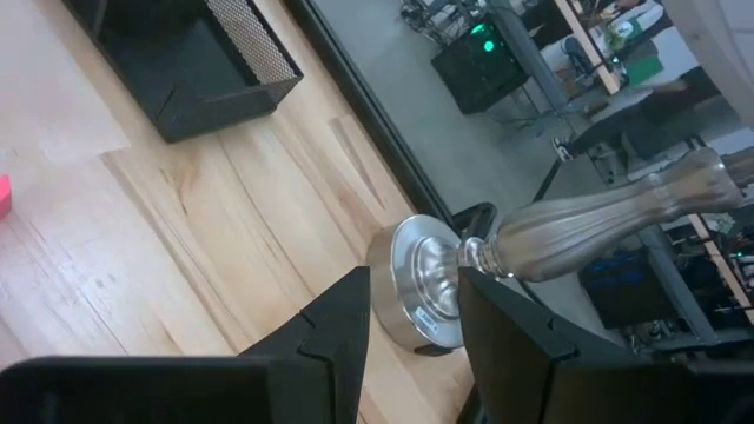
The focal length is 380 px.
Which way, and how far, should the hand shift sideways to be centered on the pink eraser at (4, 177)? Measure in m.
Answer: My estimate is 0.185 metres to the left.
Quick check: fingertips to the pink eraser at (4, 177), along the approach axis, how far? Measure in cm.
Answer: Roughly 7.5 centimetres ahead of the tips.
